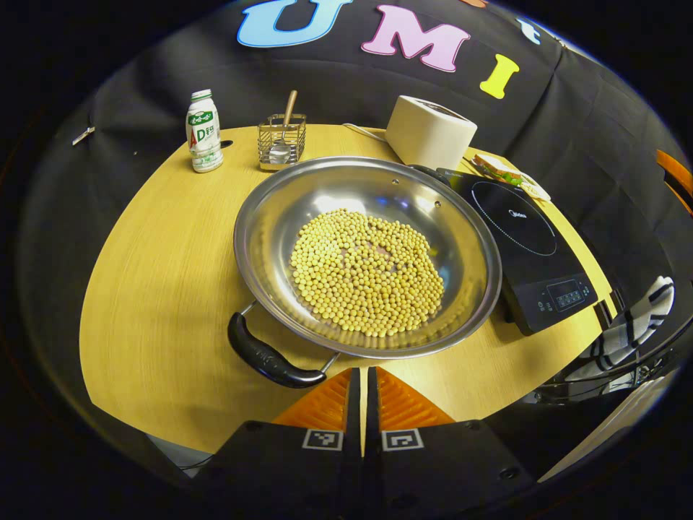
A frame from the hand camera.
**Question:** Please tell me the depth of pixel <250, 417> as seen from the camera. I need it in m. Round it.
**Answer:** 0.15m

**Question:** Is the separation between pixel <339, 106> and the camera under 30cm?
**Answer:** no

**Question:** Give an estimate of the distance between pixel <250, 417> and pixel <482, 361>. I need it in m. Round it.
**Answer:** 0.26m

